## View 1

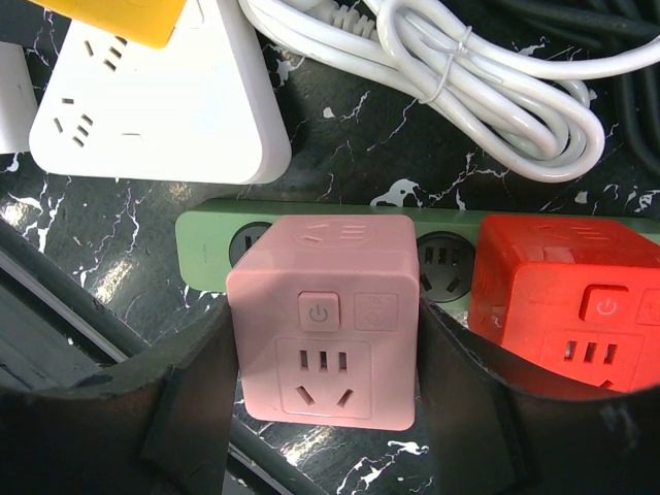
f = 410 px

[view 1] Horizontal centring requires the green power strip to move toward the right.
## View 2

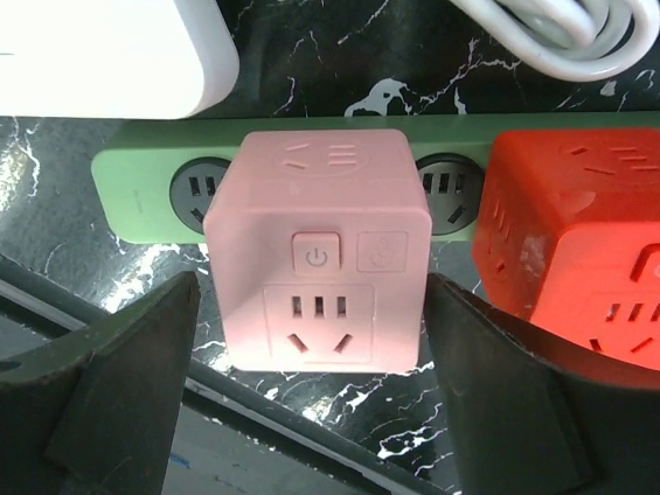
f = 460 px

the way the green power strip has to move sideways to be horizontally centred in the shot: right.
